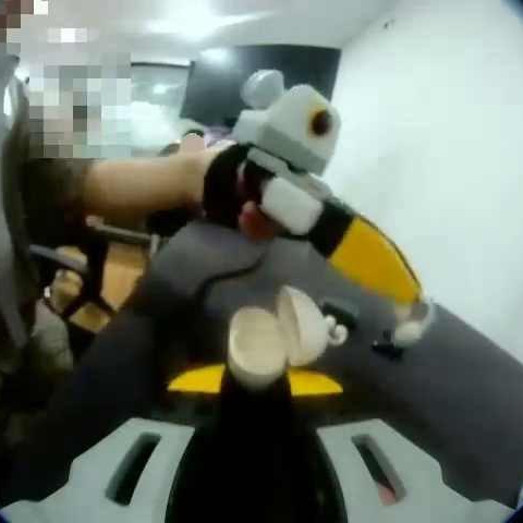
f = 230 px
How wide is the open charging case seen at 272,332, for grasping purposes? Roughly is fine.
5 centimetres

Okay, the open charging case seen at 272,332 versus the bare forearm seen at 142,180: which one's closer to the camera?
the open charging case

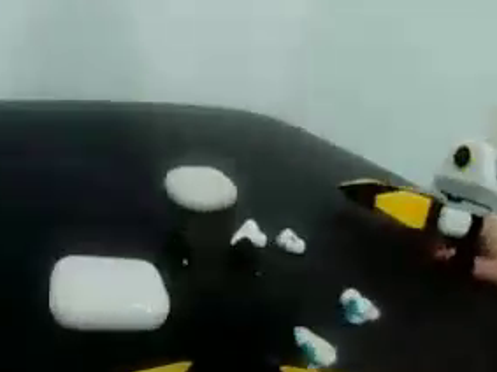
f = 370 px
Okay, the rounded white charging case seen at 109,292 versus the smaller oval white case seen at 199,186: which one's closer to the camera?
the rounded white charging case

